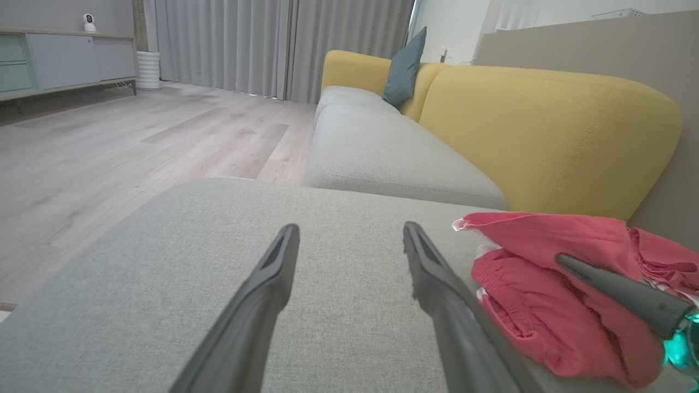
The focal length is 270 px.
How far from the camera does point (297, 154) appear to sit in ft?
5.66

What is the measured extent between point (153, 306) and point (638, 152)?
0.96 m

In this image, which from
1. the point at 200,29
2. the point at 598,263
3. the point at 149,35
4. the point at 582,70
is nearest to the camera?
the point at 598,263

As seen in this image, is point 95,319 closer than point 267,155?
Yes

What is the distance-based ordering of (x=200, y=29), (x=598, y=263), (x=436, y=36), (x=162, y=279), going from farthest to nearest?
(x=200, y=29) → (x=436, y=36) → (x=162, y=279) → (x=598, y=263)

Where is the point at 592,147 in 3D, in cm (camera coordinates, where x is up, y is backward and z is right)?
(14.2, -60.2, 56.8)

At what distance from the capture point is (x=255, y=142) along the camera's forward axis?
1.79 metres

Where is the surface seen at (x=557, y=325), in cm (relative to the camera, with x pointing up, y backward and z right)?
(-9.6, -21.3, 17.1)

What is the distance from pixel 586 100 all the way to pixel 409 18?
3.32m

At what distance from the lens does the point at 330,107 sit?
4.715ft

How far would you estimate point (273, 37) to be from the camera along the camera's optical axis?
3177mm

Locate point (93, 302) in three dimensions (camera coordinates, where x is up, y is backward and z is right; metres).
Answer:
(-0.083, -0.225, -0.225)

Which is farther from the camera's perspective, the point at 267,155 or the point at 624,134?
the point at 267,155

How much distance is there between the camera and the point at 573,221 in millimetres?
211

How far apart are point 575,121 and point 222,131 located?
1947 millimetres

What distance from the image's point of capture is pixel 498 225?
0.800ft

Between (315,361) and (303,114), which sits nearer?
(315,361)

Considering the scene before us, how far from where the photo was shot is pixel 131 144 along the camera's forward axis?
4.651 ft

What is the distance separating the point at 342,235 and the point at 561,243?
229 mm

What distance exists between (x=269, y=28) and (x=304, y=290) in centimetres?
373.9

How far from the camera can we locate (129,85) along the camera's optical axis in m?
2.62

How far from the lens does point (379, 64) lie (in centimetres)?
255.6

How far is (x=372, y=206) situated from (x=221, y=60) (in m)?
3.72
